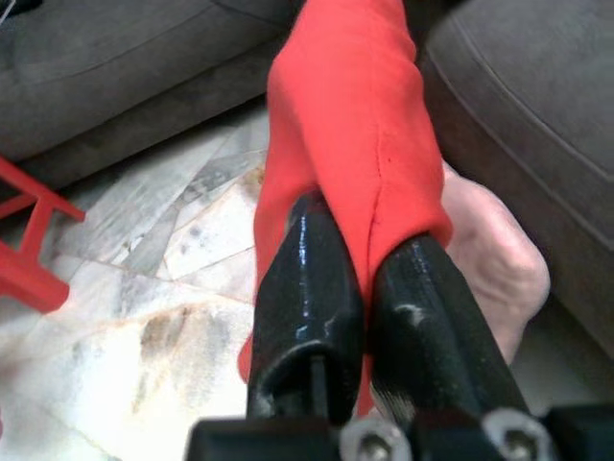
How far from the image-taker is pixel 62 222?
1097 mm

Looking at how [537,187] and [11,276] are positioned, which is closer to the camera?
[537,187]

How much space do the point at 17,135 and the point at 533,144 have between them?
105.7 centimetres

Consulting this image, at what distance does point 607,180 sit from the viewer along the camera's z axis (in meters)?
0.26

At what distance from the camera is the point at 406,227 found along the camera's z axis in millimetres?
63

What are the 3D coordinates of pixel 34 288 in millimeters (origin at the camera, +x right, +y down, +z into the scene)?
(-605, 141, 853)

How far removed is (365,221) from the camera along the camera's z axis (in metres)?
0.06

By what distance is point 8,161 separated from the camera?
950 mm

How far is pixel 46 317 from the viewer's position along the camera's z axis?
891mm

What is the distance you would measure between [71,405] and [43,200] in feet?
1.70

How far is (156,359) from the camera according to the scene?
0.72 m

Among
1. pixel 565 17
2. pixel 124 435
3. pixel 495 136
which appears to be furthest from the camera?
pixel 124 435

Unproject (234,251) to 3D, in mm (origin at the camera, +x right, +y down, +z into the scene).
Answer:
(-155, 56, 829)

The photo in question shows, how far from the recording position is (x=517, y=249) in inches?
12.38

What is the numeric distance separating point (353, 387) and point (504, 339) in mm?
380

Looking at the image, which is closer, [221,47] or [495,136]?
[495,136]

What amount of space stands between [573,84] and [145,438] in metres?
0.73

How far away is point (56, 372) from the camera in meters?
0.79

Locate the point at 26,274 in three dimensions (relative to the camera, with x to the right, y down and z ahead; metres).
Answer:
(-0.613, 0.108, 0.841)

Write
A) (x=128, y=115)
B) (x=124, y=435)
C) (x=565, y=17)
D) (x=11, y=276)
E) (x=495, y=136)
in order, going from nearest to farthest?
(x=565, y=17), (x=495, y=136), (x=124, y=435), (x=11, y=276), (x=128, y=115)

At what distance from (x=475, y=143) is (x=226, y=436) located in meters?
0.38

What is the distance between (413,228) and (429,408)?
0.109ft

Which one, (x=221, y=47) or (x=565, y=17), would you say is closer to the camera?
(x=565, y=17)
